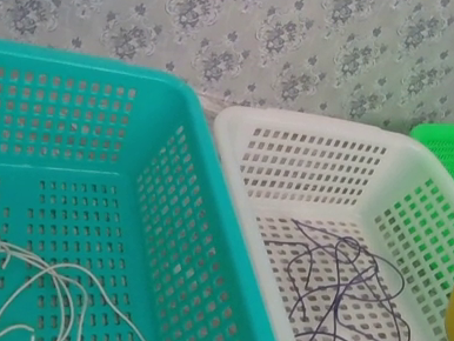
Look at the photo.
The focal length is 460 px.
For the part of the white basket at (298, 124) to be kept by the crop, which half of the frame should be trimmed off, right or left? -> Left
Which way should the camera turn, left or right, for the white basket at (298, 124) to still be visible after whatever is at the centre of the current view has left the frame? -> Right
